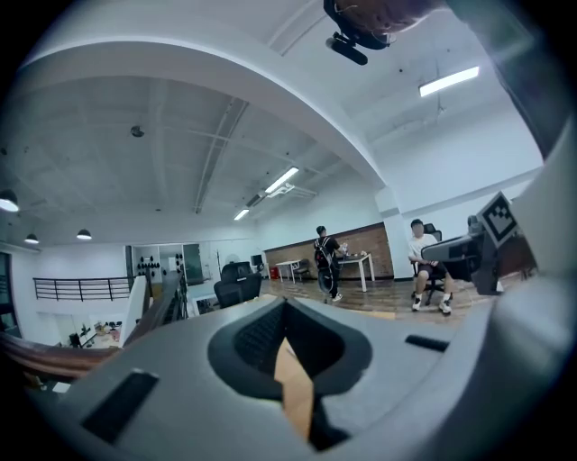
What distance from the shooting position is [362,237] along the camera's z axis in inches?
125.60

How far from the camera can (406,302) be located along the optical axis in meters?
1.60

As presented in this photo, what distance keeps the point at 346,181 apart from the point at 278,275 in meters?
4.51

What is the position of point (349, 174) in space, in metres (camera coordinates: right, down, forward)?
(1.670, -1.526, 3.342)

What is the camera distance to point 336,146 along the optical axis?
1.24 m

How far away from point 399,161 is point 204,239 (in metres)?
6.67

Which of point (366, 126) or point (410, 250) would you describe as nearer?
point (410, 250)

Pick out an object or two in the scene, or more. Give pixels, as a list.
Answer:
- table [293, 386]

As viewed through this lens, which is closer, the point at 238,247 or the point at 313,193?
the point at 313,193

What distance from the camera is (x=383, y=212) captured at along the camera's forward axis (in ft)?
8.59

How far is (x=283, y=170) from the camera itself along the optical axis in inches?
137.74

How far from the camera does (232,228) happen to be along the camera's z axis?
5.60 metres

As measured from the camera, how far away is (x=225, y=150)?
2361 millimetres

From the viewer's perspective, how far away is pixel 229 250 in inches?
213.17

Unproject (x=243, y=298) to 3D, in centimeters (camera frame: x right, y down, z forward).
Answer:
(-45.7, 71.4, 129.1)

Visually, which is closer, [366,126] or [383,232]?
[366,126]

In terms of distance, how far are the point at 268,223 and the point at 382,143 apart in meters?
5.07

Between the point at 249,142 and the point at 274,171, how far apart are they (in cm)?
125.2
